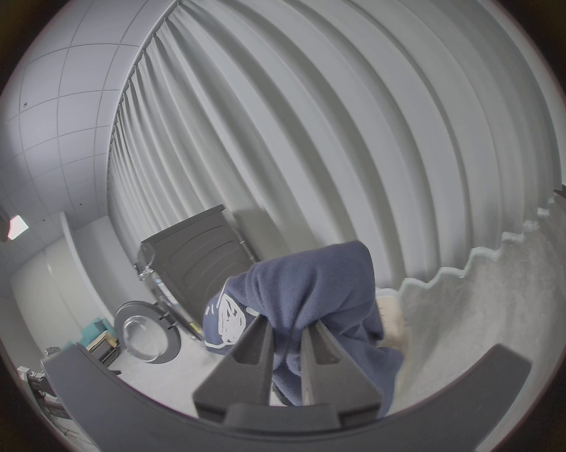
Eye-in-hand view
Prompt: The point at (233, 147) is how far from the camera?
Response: 67.4 centimeters

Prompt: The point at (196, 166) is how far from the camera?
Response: 86.8 centimeters

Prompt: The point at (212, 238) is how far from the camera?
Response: 61.2 centimeters

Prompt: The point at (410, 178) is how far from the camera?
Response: 46.7 centimeters

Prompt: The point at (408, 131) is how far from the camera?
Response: 44.4 centimeters

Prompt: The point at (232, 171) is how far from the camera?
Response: 81.0 centimeters

